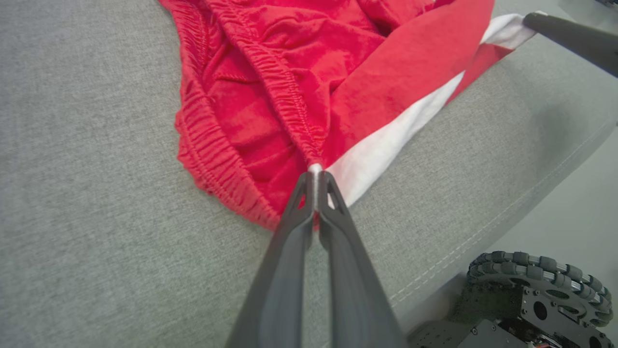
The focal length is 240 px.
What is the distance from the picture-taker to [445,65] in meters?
0.140

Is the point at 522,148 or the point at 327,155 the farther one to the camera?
the point at 522,148

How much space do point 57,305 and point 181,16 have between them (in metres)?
0.159

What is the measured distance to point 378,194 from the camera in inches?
5.49

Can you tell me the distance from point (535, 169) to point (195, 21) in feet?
0.896

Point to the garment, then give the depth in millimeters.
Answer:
(270, 97), 132 millimeters

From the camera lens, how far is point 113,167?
109mm

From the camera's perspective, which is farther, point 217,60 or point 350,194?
point 217,60

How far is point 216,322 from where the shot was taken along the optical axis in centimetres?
10.1

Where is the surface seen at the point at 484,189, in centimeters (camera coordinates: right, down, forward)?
(12.3, 1.6, 16.3)

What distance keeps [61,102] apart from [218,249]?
11.0 centimetres

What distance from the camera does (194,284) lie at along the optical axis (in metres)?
0.103

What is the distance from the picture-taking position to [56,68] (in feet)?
0.394

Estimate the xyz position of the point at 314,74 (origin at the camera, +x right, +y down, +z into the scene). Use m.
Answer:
(0.003, -0.055, 0.141)

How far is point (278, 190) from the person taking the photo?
0.411 ft

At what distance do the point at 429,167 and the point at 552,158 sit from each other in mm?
137

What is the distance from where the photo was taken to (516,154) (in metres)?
0.184

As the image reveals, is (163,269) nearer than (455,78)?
Yes
